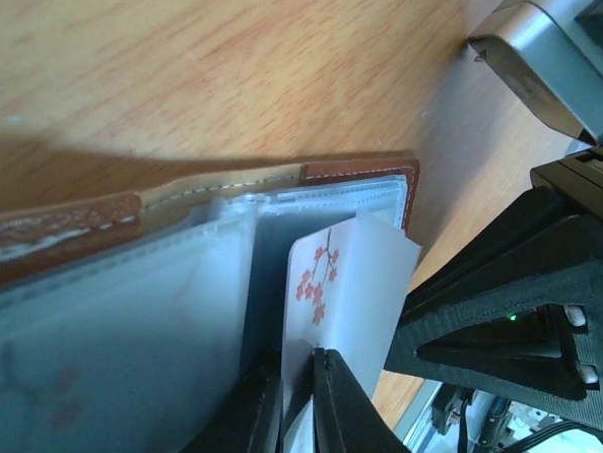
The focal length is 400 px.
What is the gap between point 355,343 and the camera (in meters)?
0.121

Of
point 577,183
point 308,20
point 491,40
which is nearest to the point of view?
point 308,20

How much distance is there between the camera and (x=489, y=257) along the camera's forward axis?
13.1 centimetres

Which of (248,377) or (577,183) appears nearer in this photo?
(248,377)

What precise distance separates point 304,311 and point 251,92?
0.154 feet

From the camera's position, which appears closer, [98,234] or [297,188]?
[98,234]

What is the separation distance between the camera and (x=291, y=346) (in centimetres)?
8.6

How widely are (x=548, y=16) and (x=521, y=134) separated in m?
0.148

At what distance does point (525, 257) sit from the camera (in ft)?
0.379

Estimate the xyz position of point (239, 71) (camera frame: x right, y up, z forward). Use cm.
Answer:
(-1.0, 2.6, 6.6)

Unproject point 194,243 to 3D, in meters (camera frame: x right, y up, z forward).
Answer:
(-0.018, -0.003, 0.066)

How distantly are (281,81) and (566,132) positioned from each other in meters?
0.092

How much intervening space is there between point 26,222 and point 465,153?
6.18 inches

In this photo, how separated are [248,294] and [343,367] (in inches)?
0.97

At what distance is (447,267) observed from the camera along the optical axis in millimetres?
140

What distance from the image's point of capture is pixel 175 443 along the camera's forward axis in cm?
7.3

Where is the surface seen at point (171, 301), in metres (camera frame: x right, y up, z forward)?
(-0.021, -0.012, 0.064)

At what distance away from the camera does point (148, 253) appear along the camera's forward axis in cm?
6.0

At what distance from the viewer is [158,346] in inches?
2.54

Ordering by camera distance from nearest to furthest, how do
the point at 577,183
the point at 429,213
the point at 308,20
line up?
the point at 308,20 → the point at 577,183 → the point at 429,213

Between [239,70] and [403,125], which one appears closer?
[239,70]

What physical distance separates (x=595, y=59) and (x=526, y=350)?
0.317 feet

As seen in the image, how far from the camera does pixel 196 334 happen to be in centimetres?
7.0
